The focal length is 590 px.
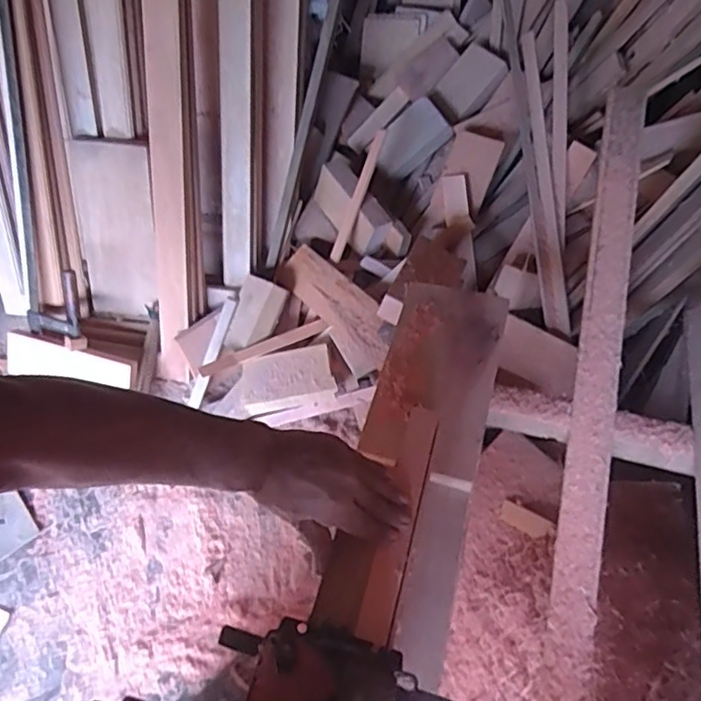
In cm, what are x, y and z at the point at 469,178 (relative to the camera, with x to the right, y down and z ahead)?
(29.0, -42.2, 147.2)

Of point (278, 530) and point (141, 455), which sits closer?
point (141, 455)

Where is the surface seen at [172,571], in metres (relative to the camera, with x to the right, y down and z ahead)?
(-0.383, 0.475, 1.251)

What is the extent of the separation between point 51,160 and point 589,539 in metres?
1.334

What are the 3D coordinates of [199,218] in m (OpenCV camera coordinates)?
(-0.385, -0.335, 1.489)

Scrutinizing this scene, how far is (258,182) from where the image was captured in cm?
143.2

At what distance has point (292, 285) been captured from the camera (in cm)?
144.7

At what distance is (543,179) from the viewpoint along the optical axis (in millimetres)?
1406

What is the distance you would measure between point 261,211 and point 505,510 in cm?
88.9

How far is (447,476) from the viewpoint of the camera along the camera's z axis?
0.689m

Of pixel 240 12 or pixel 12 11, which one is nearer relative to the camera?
pixel 12 11

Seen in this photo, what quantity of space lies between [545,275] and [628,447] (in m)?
0.551

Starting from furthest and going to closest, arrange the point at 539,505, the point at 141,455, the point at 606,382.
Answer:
1. the point at 539,505
2. the point at 606,382
3. the point at 141,455

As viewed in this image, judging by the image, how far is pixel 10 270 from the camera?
1598 mm

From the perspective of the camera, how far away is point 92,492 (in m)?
1.354

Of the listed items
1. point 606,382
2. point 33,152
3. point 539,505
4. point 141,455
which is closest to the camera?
point 141,455

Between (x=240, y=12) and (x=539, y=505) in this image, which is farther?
(x=240, y=12)

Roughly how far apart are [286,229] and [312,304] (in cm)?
20.2

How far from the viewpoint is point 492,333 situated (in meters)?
0.804

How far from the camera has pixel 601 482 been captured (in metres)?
0.819

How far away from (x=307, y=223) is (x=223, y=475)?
3.799ft

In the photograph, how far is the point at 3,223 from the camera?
1.596 m

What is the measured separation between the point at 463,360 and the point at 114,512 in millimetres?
931
